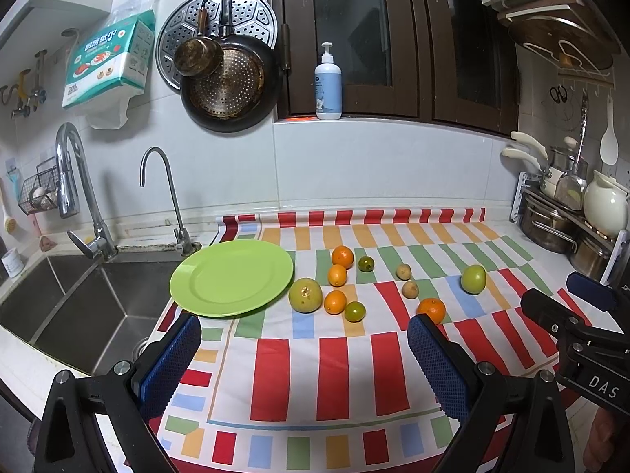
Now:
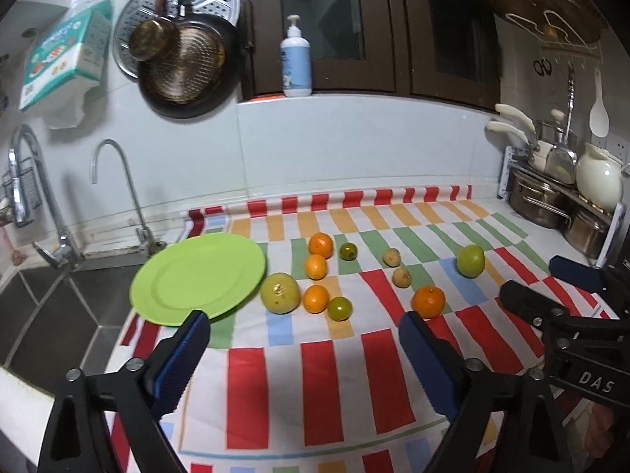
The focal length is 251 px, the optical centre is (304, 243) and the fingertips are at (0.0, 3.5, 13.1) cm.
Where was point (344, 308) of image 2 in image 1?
[359, 311]
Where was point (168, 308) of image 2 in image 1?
[204, 301]
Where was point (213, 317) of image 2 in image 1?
[244, 312]
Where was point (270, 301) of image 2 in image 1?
[297, 301]
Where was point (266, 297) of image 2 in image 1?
[294, 297]
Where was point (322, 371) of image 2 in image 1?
[336, 362]
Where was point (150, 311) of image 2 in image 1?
[187, 302]
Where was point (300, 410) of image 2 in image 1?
[315, 392]
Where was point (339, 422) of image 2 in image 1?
[346, 404]
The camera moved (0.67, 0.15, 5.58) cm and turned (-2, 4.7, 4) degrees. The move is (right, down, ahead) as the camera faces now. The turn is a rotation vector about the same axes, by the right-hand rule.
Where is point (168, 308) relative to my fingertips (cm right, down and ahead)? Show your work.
Match in image 1: (204, 301)
Lens distortion: too large to triangulate
Estimated depth ≈ 30.0 cm
Right of the camera ≈ -18.6 cm
Down from the camera ≈ 8.9 cm
Offset = (right, down, depth) - fingertips = (-18.6, 8.9, 30.0) - (0.0, 3.5, 13.1) = (-18.6, 5.4, 16.9) cm
Between the fingers? no
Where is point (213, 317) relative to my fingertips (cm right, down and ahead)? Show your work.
Match in image 1: (244, 312)
Lens distortion: too large to triangulate
Estimated depth ≈ 27.8 cm
Right of the camera ≈ -10.9 cm
Down from the camera ≈ 8.8 cm
Offset = (right, down, depth) - fingertips = (-10.9, 8.8, 27.8) - (0.0, 3.5, 13.1) = (-10.9, 5.3, 14.7) cm
Between the fingers? no
